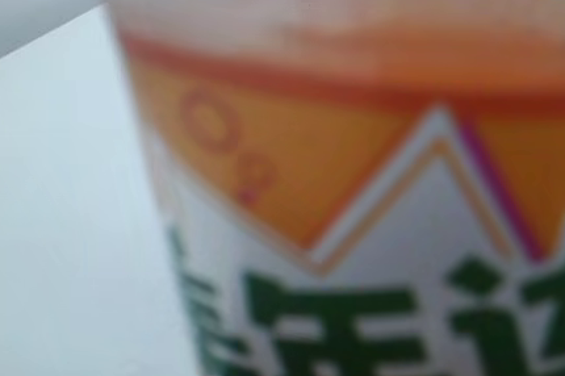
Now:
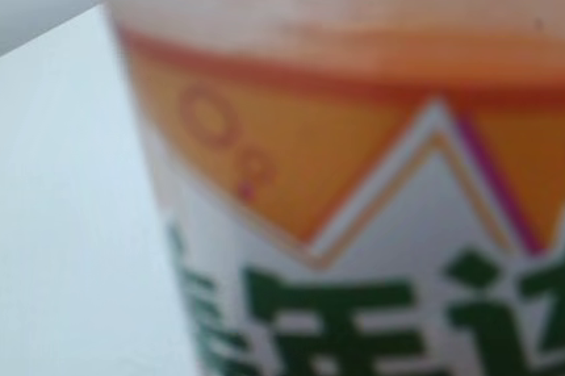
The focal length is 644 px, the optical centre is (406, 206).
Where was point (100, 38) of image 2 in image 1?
[101, 39]
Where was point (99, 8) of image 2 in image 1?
[100, 9]
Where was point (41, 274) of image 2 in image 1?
[42, 272]
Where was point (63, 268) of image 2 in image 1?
[65, 267]
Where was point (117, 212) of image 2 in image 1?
[118, 211]
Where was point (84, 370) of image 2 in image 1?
[86, 368]
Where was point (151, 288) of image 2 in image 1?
[153, 287]
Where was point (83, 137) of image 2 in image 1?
[84, 136]
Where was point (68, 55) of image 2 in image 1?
[70, 56]
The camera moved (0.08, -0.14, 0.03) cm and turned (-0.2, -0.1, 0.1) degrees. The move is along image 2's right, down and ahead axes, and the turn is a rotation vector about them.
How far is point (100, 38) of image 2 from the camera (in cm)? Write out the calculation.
In image 1: (101, 39)
Lens distortion: small
Without the rotation = (101, 39) rotated by (0.2, 0.1, -0.1) degrees = (102, 37)
Parallax in x = 102 − 100 = 2 px, too small to triangulate
Depth by eye ≈ 42.1 cm
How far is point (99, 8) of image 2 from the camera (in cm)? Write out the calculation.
In image 1: (100, 9)
Lens distortion: small
Without the rotation = (100, 9) rotated by (0.2, 0.1, -0.1) degrees = (101, 7)
Parallax in x = 101 − 99 = 2 px, too small to triangulate
Depth by eye ≈ 46.1 cm
